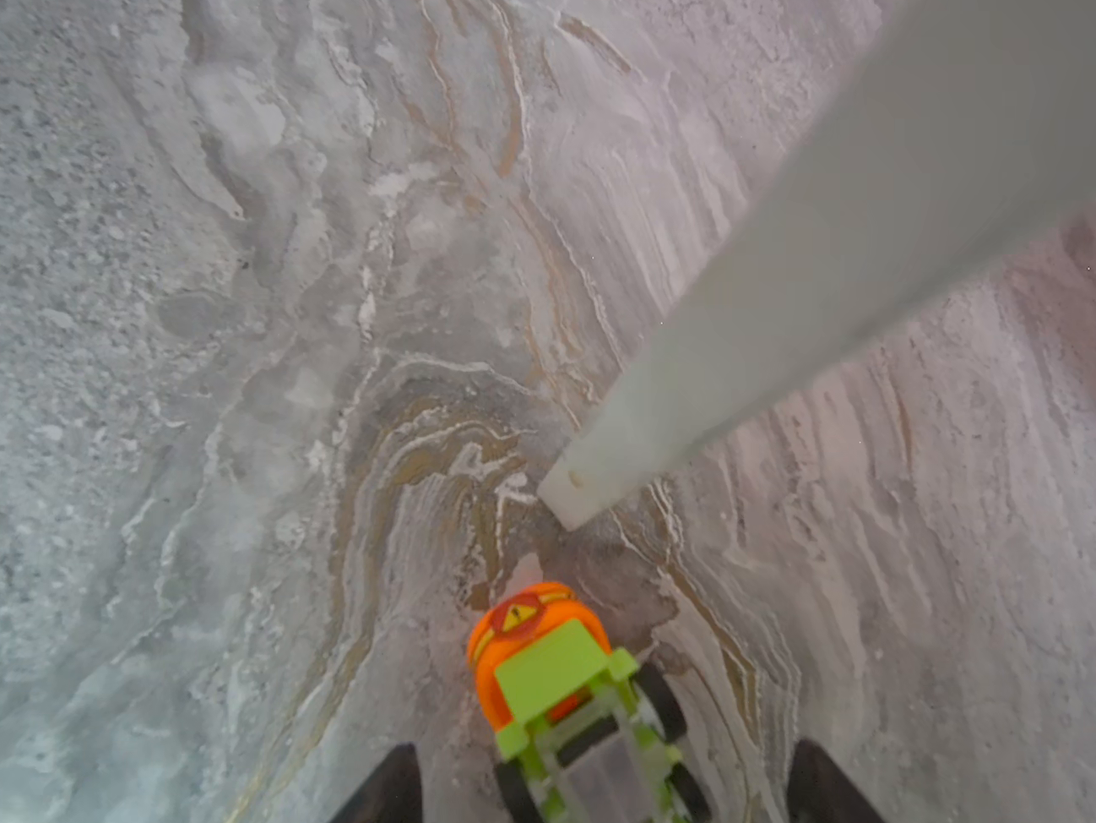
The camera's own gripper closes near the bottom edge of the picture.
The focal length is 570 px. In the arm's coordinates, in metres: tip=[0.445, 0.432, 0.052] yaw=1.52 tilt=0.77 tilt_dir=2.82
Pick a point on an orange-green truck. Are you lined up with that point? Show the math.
Orange-green truck: pixel (582, 749)
Going straight down, the gripper lands at: (601, 779)
Error right in the image ~ -0.004 m
Error up in the image ~ 0.005 m
Image right, in the arm's axes = (cos(yaw), sin(yaw)) = (cos(1.52), sin(1.52)) = (0.051, 0.999)
Image up, in the arm's axes = (-sin(yaw), cos(yaw)) = (-0.999, 0.051)
Move = error right * image right + error up * image up = -0.004 * (0.051, 0.999) + 0.005 * (-0.999, 0.051) = (-0.005, -0.004) m
New position = tip + move = (0.445, 0.432) + (-0.005, -0.004) = (0.440, 0.428) m
Distance to move = sqrt((-0.005)**2 + (-0.004)**2) = 0.006 m
Lined up (within 0.02 m)? 0.006 < 0.02, so yes
